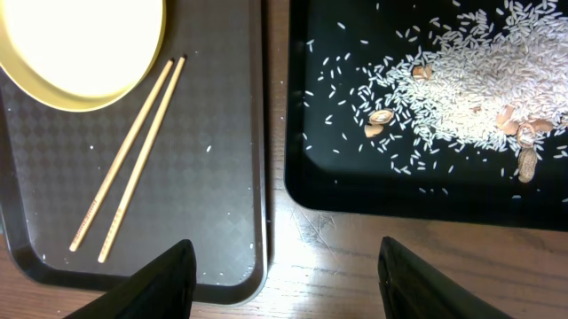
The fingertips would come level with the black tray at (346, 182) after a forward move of 6 in.
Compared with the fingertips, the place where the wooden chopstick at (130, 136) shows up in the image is higher.
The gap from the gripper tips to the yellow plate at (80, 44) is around 12 in.
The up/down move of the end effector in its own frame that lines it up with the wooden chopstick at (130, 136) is 1 in down.
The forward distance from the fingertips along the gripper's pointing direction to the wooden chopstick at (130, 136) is 8 in.
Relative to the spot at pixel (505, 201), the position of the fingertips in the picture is lower.
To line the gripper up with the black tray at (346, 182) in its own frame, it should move 2 in right and 2 in down.
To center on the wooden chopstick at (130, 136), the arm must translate left.
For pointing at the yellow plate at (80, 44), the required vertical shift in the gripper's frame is up.
